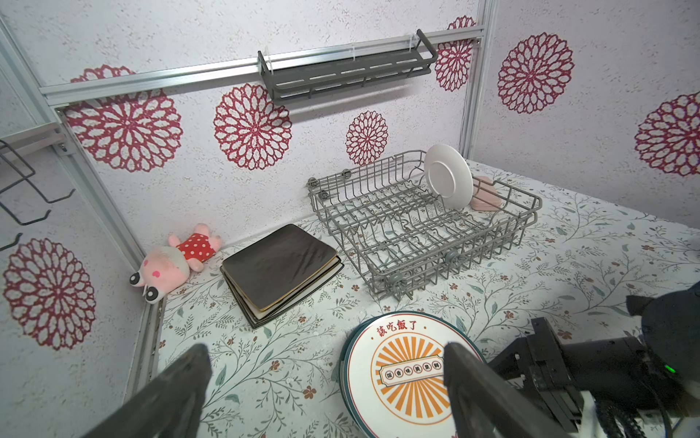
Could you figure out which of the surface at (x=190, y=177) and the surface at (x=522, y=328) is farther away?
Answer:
surface at (x=190, y=177)
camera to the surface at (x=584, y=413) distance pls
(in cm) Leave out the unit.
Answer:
23.6
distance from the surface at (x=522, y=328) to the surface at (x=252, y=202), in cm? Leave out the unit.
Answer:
68.4
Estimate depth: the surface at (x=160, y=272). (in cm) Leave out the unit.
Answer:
56.2
